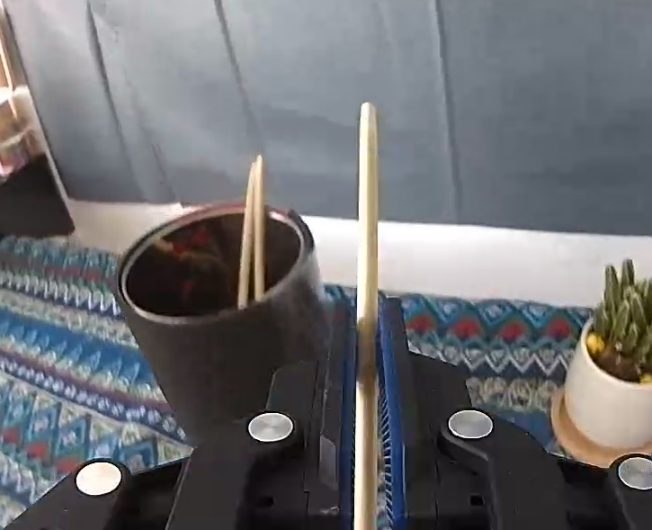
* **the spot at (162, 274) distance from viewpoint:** 0.311 meters
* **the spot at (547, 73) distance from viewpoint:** 0.398 meters
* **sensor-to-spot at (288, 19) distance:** 0.459 meters
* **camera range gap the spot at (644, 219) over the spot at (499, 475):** 0.367 meters
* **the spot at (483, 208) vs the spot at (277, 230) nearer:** the spot at (277, 230)
